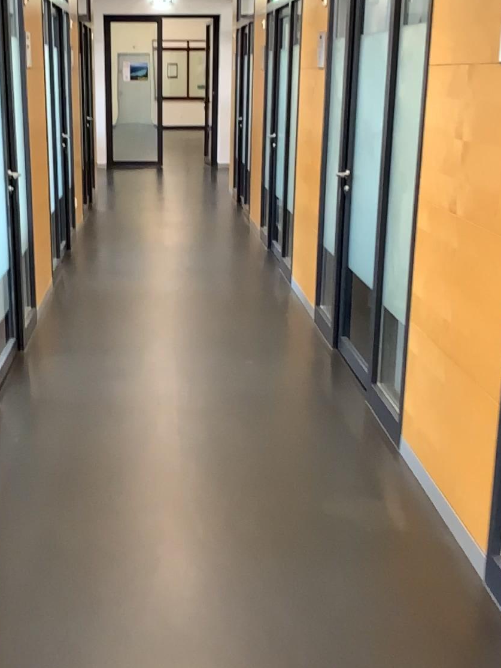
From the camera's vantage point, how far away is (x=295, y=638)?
273 centimetres

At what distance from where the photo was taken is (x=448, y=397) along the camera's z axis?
3391mm

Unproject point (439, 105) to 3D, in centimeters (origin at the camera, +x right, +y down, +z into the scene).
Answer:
(65, -79, 331)

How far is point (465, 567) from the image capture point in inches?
124

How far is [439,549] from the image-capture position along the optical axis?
129 inches

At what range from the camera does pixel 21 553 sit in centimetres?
315

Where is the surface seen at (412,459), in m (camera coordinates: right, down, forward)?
(0.65, 0.51, 3.90)

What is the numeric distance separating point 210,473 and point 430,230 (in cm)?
128

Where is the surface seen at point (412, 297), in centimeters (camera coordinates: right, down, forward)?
(63, -14, 375)

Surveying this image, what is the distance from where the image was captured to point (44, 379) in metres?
4.91

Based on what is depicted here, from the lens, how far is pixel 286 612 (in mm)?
2855

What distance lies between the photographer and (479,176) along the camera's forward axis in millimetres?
3120

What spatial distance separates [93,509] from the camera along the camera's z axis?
11.4 ft
